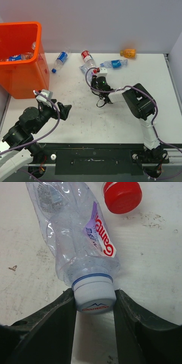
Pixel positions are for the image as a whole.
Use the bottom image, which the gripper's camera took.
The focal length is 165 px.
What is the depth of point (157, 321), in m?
0.077
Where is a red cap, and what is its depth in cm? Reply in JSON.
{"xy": [123, 196], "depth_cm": 13.6}
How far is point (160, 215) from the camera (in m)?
0.166
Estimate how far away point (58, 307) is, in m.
0.096
